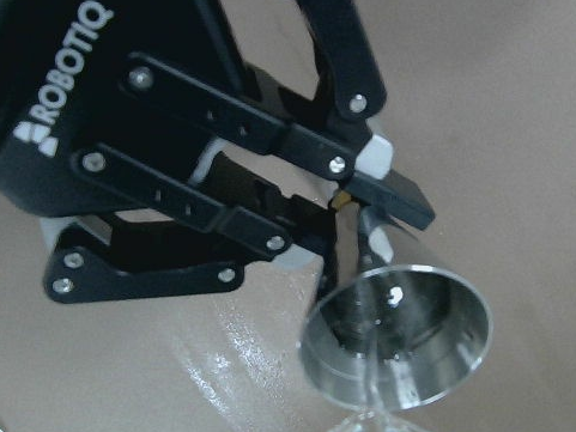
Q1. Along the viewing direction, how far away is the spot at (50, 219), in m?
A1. 0.151 meters or so.

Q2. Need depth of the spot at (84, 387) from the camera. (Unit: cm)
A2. Roughly 42.2 centimeters.

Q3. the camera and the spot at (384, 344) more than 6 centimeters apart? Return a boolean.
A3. true

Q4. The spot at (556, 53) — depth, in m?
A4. Maybe 0.293 meters.

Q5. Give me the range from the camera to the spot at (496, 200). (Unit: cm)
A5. It's about 32.4 centimeters away.

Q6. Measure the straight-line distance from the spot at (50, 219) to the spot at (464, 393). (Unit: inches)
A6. Around 12.2 inches.

